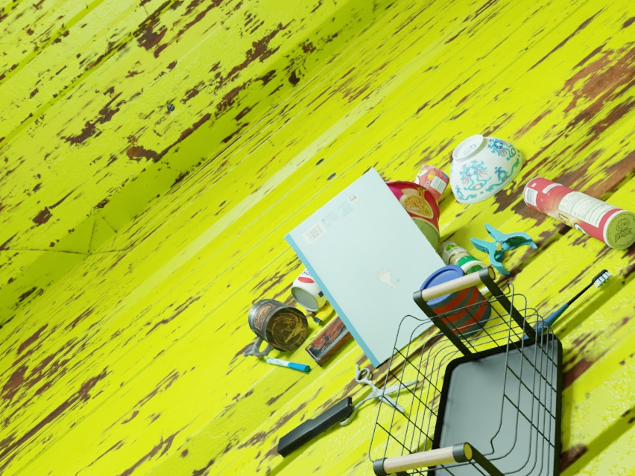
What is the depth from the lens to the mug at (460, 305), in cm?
96.4
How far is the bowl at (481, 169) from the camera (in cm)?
123.7
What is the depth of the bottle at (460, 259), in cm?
106.0
